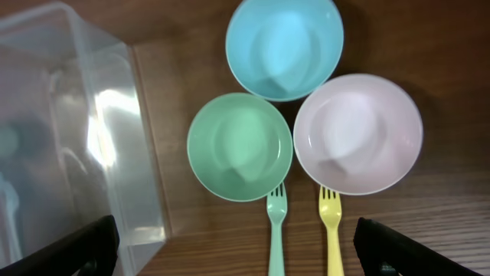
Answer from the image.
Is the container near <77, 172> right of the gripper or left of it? Left.
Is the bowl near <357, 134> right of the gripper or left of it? Right.
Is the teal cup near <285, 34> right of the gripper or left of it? Right.
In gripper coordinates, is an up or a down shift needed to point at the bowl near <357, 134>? Down.
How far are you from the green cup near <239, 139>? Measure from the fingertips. 23 centimetres.
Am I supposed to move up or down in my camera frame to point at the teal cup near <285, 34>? Up.
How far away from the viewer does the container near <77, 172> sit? 39 centimetres.
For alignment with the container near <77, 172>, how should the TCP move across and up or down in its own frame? 26 centimetres left; 14 centimetres down.
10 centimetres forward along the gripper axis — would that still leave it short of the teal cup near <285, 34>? Yes.
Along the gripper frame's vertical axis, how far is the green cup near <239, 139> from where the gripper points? 7 centimetres down.
